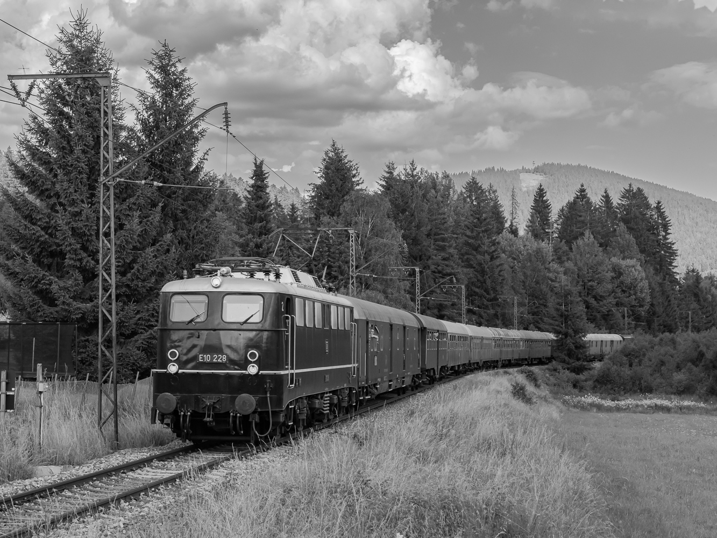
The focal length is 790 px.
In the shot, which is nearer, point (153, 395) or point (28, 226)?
point (153, 395)

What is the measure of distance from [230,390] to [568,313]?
2353 inches

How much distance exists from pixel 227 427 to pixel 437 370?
25.3 m

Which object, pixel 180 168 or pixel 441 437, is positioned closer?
pixel 441 437

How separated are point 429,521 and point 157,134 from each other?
3144 cm

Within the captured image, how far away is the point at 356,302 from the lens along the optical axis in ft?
75.0

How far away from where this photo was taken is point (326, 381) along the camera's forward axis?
18.7 metres

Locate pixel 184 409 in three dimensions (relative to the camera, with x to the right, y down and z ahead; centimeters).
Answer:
(-327, 264, 1471)

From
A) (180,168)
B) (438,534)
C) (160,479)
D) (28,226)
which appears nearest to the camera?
(438,534)

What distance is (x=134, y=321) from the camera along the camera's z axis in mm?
28321

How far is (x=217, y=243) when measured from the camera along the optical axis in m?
39.5

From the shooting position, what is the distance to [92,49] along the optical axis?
31.4m

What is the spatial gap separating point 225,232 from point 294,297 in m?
49.8

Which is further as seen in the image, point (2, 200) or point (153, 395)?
point (2, 200)

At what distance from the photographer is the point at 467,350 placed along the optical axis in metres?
49.2

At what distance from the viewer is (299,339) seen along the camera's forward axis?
53.0 feet

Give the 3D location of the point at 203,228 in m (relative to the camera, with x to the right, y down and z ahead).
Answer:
(-7.42, -1.94, 37.28)

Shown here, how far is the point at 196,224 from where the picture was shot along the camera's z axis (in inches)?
1461

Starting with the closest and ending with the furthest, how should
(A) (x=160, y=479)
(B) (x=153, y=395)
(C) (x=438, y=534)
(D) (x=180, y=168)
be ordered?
(C) (x=438, y=534) → (A) (x=160, y=479) → (B) (x=153, y=395) → (D) (x=180, y=168)

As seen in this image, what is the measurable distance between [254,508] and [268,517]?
287mm

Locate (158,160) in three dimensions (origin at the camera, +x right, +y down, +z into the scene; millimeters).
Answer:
(-9308, -5066, 36292)

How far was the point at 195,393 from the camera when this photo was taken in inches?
580

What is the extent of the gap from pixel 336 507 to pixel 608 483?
1250cm
